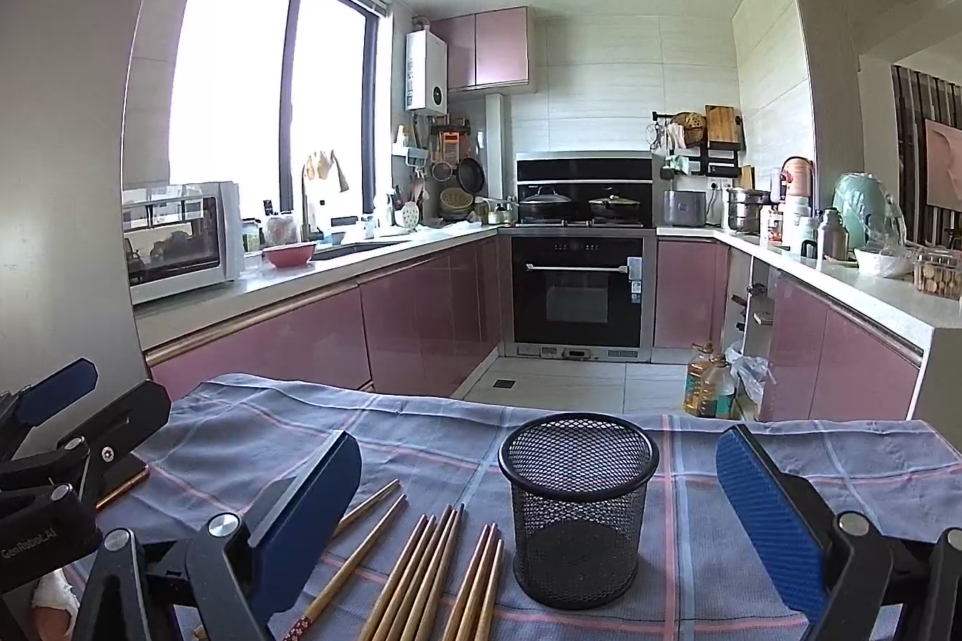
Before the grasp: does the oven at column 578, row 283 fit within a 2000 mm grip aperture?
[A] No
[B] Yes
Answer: [B]
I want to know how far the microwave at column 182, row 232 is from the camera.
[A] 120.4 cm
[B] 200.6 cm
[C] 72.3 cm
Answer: [C]
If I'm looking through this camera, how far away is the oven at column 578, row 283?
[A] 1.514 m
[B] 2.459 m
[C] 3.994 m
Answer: [B]
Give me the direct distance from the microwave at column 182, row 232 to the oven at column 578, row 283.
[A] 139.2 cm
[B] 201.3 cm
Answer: [B]
